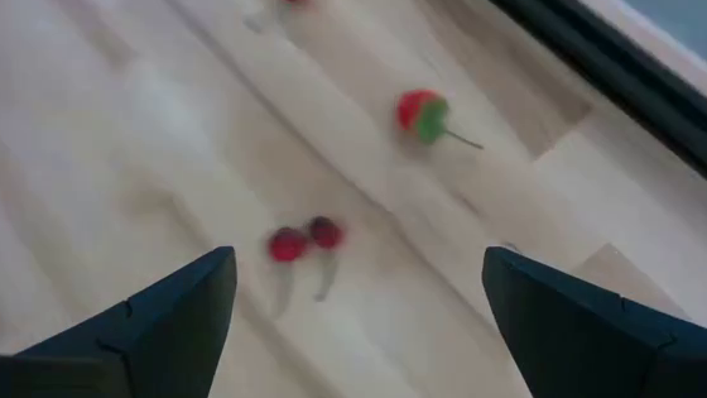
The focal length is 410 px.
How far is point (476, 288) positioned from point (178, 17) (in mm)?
276

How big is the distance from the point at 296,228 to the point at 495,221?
0.12 metres

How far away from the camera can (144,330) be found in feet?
0.20

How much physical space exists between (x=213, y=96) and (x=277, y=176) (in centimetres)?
7.5

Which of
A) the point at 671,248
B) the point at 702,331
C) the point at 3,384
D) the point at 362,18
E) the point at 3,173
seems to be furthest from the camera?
the point at 3,173

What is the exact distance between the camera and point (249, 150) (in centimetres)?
27.2

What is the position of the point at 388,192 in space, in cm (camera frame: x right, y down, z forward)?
(2.0, -0.4, 24.8)

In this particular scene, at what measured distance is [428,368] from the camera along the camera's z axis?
23.6 centimetres

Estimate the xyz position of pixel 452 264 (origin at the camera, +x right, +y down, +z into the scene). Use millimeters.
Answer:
(56, 37, 237)

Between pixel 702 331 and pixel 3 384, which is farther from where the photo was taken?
pixel 702 331

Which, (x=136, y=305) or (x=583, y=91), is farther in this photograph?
(x=583, y=91)

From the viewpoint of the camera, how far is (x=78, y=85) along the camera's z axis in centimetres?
31.1

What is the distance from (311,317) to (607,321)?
0.669 ft

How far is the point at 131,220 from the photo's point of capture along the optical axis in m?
0.29

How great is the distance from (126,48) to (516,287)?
12.80 inches

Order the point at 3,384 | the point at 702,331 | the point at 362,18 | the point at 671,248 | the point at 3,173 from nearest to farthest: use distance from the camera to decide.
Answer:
the point at 3,384 < the point at 702,331 < the point at 671,248 < the point at 362,18 < the point at 3,173

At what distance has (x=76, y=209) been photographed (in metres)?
0.30

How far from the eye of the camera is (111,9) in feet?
1.01

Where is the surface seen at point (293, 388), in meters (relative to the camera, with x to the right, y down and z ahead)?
(-0.037, 0.117, 0.254)

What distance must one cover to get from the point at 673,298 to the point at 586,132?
0.09m

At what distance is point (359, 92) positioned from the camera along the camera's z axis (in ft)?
0.84

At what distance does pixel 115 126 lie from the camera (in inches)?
11.78

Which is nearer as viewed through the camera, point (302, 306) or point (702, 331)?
point (702, 331)
